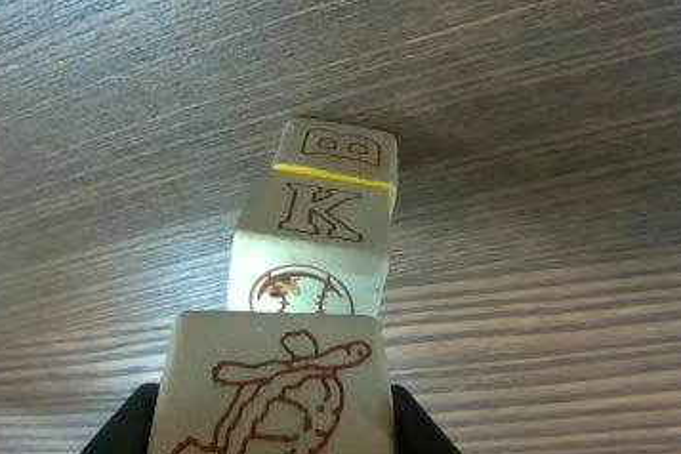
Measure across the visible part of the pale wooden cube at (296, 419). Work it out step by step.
Real span ≈ 3.0 cm
Edges: (154, 415), (391, 423)
Apparent span = √((391 − 154)² + (423 − 415)²) = 237 px
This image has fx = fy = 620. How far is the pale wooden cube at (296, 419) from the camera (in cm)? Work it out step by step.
Distance from the camera = focal length × real span ÷ apparent span = 620 × 3.0 ÷ 237 = 7.8 cm
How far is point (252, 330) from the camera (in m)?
0.087
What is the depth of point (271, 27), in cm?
15.9
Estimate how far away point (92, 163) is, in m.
0.188
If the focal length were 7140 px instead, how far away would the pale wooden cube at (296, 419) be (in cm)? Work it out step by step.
Distance from the camera = focal length × real span ÷ apparent span = 7140 × 3.0 ÷ 237 = 90.4 cm
